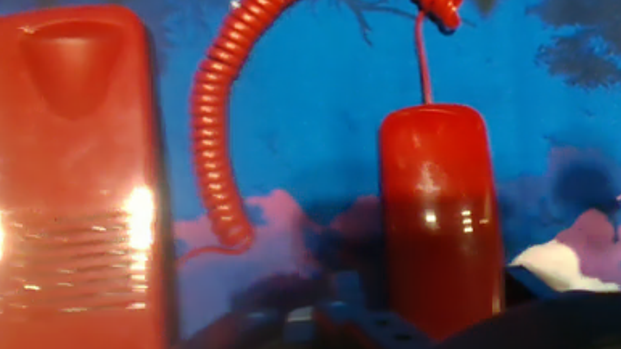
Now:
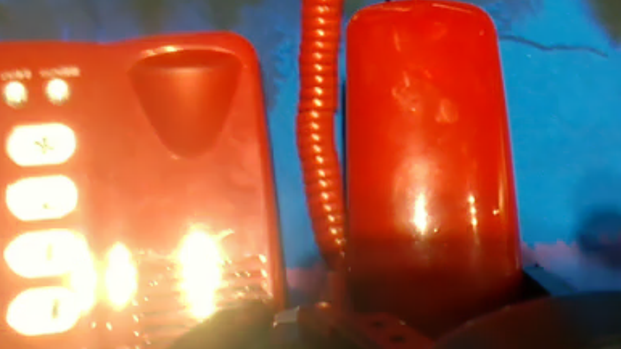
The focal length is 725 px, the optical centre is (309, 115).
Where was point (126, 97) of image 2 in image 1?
[14, 64]
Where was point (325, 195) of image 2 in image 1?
[209, 155]
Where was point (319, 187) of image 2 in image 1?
[203, 148]
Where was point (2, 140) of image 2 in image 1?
out of view
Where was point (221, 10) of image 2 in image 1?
out of view
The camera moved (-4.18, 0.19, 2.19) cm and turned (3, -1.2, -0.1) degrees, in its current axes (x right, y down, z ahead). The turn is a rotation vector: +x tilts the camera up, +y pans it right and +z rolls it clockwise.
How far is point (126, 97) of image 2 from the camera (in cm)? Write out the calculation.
Match in image 1: (14, 64)
Lens distortion: small
With the camera's turn undone = (14, 64) rotated by (-3, 1.2, 0.1) degrees = (32, 102)
Disparity in x = 32 - 126 = -94 px
Pixels from centre = 32 - 309 = -277 px
Depth = (focal length * move right - pixels from centre * move ahead) / disparity = (725 * (-4.18) - (-277) * 2.19) / (-94) = (-3030.5 - (-606.63)) / (-94) = -2423.87 / (-94) = 25.8 cm
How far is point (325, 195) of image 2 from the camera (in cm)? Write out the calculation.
Match in image 1: (209, 155)
Lens distortion: small
With the camera's turn undone = (209, 155) rotated by (-3, 1.2, 0.1) degrees = (224, 193)
Disparity in x = 224 - 325 = -101 px
Pixels from centre = 224 - 309 = -85 px
Depth = (focal length * move right - pixels from centre * move ahead) / disparity = (725 * (-4.18) - (-85) * 2.19) / (-101) = (-3030.5 - (-186.15)) / (-101) = -2844.35 / (-101) = 28.2 cm
